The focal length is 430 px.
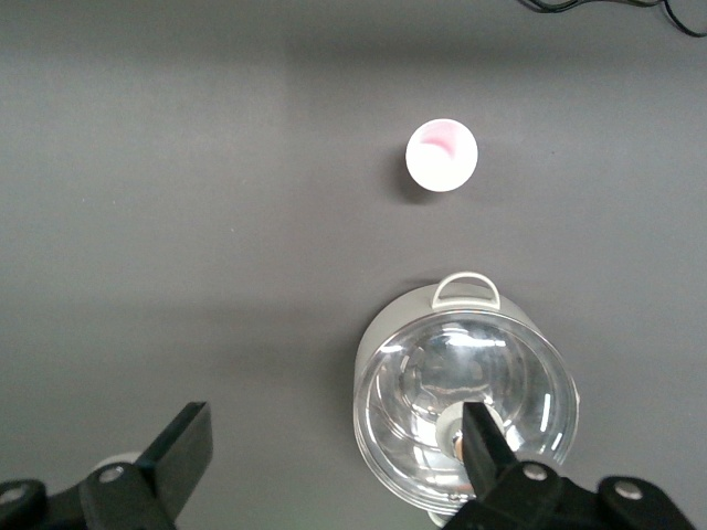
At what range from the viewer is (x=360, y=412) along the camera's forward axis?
477 mm

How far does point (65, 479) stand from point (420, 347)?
1.881 feet

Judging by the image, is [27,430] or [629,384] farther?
[27,430]

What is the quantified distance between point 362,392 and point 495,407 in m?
0.203

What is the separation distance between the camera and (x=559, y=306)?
568 mm

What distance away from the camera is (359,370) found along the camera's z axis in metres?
0.505

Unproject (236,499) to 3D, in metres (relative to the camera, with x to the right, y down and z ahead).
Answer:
(-0.180, 0.352, 0.640)

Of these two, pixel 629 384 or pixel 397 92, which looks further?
pixel 629 384

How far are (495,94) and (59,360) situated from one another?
27.52 inches

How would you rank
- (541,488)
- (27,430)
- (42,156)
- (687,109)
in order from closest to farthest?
(541,488)
(687,109)
(42,156)
(27,430)

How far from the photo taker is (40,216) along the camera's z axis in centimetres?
57.4

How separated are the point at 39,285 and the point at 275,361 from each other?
0.347 meters

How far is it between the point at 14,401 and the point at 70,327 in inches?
5.87

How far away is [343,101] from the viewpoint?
0.534 m

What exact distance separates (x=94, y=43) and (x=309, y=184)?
323 mm

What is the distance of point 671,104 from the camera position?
519 mm

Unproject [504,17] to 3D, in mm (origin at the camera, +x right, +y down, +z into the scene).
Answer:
(178, -301, 511)

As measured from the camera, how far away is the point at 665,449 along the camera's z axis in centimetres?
59.6

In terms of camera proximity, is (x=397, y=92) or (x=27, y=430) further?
(x=27, y=430)

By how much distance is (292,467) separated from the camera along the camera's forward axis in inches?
24.66

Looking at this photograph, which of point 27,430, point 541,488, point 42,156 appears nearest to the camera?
point 541,488

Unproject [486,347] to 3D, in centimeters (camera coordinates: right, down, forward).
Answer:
(16.9, 10.5, 55.6)

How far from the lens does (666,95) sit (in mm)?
518
